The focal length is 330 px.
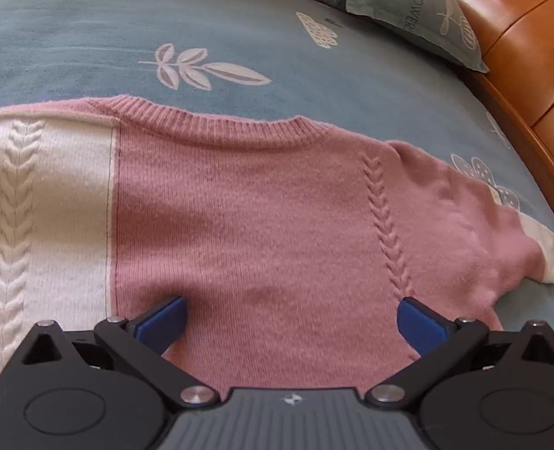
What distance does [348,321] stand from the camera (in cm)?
17.4

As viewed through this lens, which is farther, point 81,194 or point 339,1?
point 339,1

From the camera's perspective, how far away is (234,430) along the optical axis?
0.152 feet

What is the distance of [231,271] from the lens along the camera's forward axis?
16.4 cm

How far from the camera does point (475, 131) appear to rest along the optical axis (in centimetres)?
51.3

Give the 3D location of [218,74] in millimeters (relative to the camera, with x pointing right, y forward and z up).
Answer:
(-54, 270, 136)

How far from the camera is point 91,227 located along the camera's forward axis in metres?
0.146

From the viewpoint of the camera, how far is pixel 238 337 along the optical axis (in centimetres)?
14.7

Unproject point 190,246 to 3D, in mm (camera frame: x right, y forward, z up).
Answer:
(-45, 164, -11)

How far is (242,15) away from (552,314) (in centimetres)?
57.2

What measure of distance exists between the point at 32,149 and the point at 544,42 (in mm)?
987

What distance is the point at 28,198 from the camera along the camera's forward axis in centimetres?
13.1

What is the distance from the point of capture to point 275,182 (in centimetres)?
20.7

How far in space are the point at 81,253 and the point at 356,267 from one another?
0.519 ft

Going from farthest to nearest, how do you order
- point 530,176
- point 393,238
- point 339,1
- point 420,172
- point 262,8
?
point 339,1, point 530,176, point 262,8, point 420,172, point 393,238

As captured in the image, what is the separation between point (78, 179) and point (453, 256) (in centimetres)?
27.3

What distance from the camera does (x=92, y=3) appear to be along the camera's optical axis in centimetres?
27.6

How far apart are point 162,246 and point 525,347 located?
0.160 m

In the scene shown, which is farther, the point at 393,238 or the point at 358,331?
the point at 393,238

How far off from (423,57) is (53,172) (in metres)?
0.816

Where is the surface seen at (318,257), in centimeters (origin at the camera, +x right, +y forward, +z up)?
(2.4, 19.0, -1.9)

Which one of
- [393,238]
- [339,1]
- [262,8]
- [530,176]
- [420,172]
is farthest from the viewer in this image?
[339,1]

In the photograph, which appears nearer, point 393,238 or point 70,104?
point 70,104
